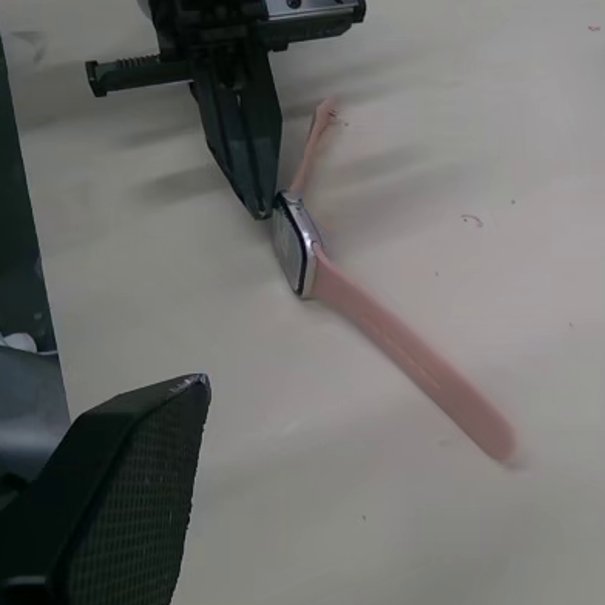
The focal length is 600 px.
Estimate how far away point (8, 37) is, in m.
0.334
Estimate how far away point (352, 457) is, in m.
0.197
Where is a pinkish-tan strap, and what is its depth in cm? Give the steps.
Pixel: (437, 377)
Edges: (316, 267), (515, 450)
Size in the image = √((515 − 316)² + (450 − 267)²) = 270 px
Real size ≈ 9.8 cm
Distance = focal length × real size / size in the image = 600 × 9.8 / 270 = 21.8 cm
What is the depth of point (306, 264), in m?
0.224
